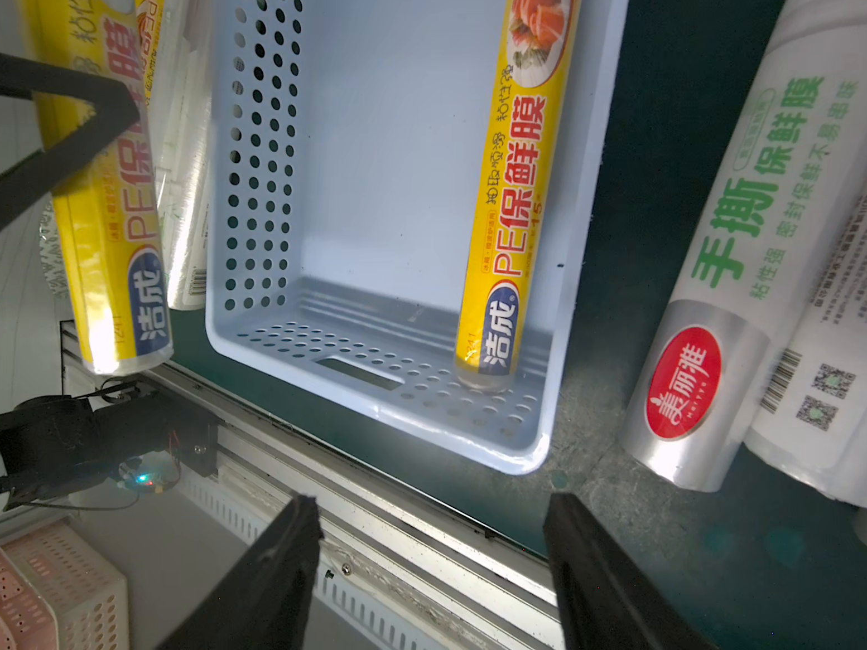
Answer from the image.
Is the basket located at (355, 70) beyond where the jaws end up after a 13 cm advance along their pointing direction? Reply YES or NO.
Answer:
YES.
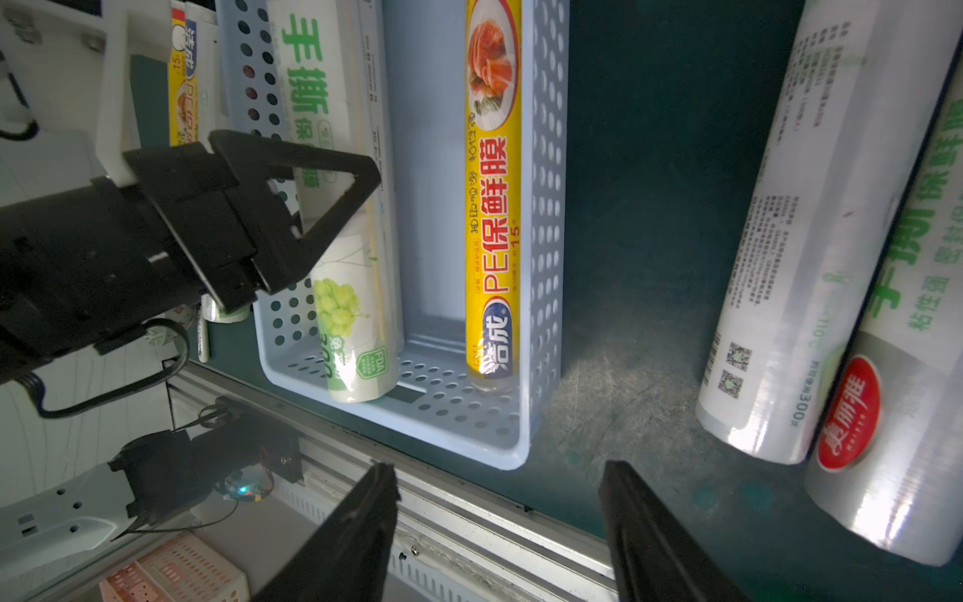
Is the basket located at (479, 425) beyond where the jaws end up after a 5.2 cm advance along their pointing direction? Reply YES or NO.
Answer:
YES.
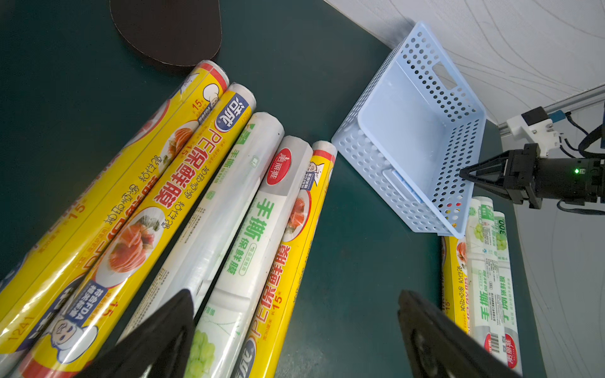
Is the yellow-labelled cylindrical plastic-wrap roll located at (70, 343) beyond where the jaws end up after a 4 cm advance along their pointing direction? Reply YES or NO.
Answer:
NO.
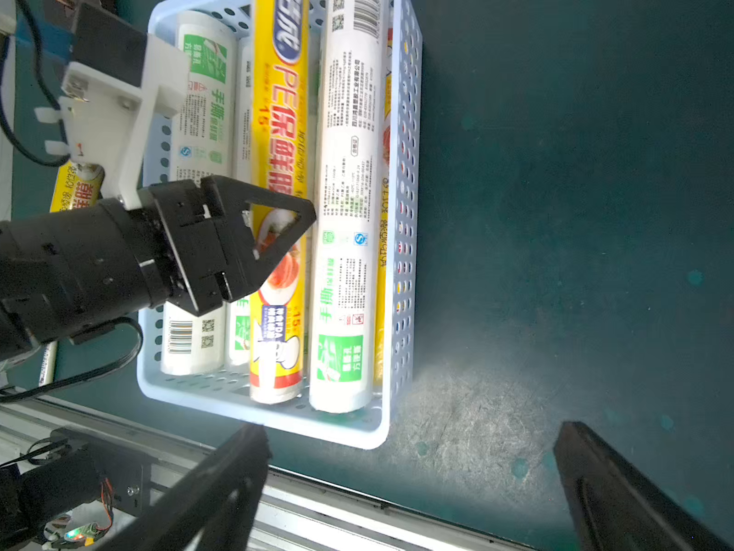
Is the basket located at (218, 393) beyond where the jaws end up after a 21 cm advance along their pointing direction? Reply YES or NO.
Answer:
NO.
